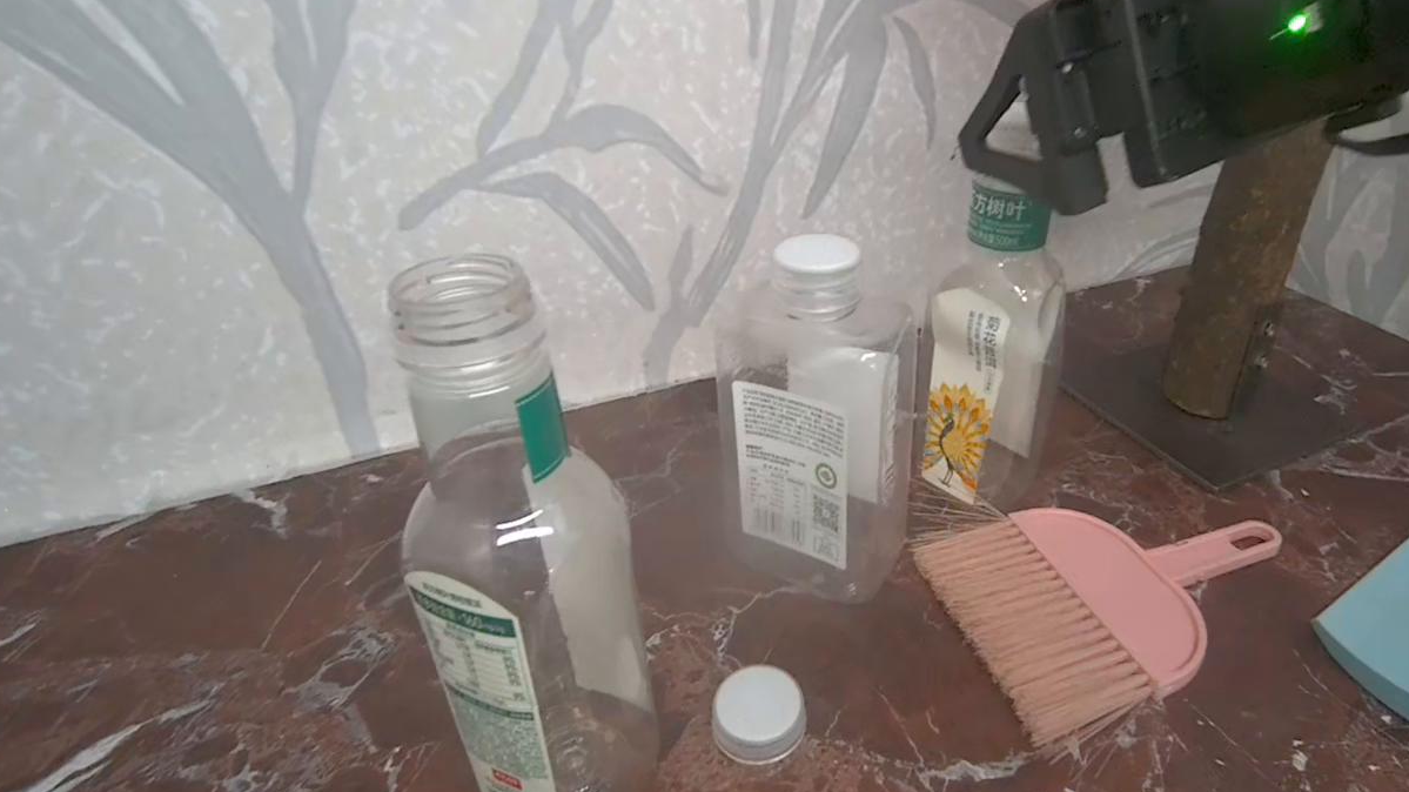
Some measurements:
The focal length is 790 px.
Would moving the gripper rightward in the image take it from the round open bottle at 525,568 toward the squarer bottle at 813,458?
Yes.
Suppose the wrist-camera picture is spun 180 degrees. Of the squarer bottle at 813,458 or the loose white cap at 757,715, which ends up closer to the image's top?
The loose white cap.
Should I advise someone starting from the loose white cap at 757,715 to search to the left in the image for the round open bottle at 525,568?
Yes.
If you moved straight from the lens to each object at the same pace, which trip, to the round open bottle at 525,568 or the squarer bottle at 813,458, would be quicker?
The round open bottle.
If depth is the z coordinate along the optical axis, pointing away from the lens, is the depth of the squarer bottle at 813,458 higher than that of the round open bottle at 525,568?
Yes.
